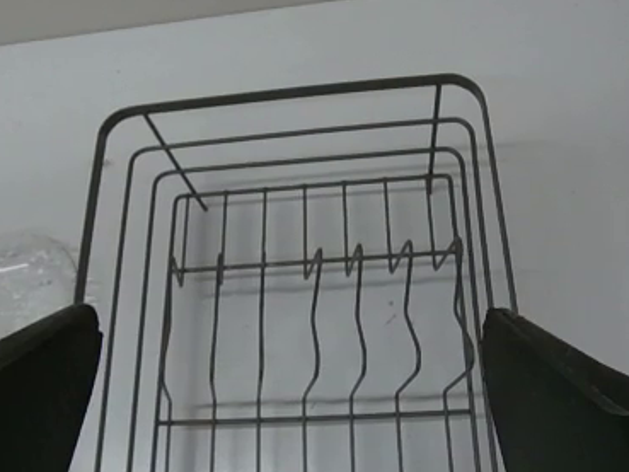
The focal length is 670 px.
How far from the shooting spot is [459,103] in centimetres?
53.0

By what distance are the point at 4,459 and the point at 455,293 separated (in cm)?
39.0

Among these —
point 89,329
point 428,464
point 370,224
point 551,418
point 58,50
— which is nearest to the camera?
point 551,418

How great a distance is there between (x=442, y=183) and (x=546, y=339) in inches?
15.40

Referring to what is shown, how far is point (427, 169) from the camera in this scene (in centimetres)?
51.1

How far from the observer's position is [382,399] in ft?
1.46

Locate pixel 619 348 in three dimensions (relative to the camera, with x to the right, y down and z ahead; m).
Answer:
(0.201, 0.074, 0.438)

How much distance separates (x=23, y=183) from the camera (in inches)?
22.33

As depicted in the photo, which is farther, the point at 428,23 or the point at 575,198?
the point at 428,23

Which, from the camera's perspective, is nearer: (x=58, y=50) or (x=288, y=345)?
(x=288, y=345)

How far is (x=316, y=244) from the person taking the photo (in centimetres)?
49.9

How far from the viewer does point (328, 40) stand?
0.57 meters

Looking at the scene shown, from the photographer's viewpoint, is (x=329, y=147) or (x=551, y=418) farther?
(x=329, y=147)

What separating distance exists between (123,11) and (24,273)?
24.7 centimetres

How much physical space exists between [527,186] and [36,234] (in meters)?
0.39

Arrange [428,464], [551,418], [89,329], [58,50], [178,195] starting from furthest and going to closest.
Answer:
[58,50], [178,195], [428,464], [89,329], [551,418]

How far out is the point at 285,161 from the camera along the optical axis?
53.4cm

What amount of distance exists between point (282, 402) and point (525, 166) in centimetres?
24.9

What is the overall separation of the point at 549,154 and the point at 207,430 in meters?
0.32

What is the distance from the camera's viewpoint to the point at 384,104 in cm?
54.0

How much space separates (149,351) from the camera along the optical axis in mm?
489

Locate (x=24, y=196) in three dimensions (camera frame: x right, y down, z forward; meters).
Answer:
(-0.244, -0.033, 0.561)

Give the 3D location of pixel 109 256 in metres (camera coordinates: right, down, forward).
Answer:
(-0.161, 0.016, 0.525)
